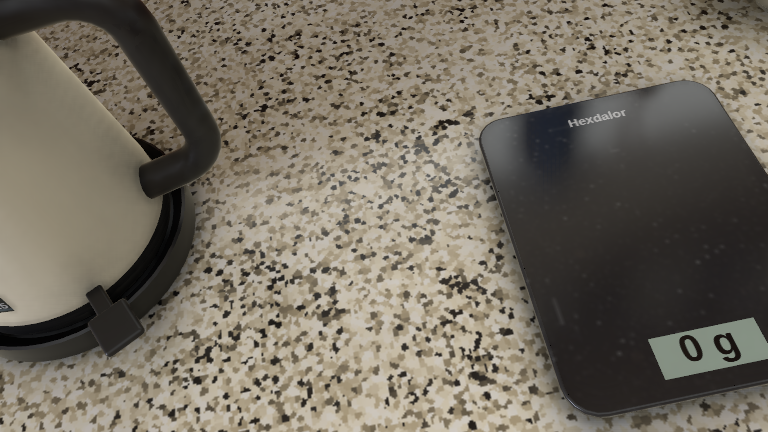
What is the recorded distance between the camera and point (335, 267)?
43.5 centimetres

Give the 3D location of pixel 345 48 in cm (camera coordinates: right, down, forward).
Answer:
(-3.3, -14.5, 55.7)

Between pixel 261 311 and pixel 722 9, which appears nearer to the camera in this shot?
pixel 261 311

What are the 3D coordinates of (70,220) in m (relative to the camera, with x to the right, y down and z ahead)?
(-0.180, 0.003, 0.369)

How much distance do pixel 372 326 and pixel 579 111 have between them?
0.213 meters

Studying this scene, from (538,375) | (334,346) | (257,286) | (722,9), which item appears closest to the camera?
(538,375)

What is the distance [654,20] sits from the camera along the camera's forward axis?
1.727 ft

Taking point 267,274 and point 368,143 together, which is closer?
point 267,274

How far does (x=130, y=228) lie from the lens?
1.341 feet

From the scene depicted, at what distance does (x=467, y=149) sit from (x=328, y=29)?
18.8cm

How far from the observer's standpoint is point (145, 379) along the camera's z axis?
0.408 m

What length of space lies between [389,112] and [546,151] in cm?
13.1

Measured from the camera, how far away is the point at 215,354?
16.18 inches

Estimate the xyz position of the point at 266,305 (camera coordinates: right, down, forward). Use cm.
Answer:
(-7.8, 5.9, 42.6)

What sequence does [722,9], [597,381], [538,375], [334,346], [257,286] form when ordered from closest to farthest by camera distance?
[597,381] → [538,375] → [334,346] → [257,286] → [722,9]

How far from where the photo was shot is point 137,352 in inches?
16.50

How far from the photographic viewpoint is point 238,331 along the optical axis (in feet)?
1.371

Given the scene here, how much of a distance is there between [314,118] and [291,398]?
0.227 metres

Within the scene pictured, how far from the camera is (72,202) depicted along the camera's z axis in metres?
0.366

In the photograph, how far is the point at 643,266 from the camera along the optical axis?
38.6 cm

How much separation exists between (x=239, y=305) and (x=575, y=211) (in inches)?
9.01

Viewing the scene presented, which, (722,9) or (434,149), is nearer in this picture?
(434,149)

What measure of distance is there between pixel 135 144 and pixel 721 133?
0.396m
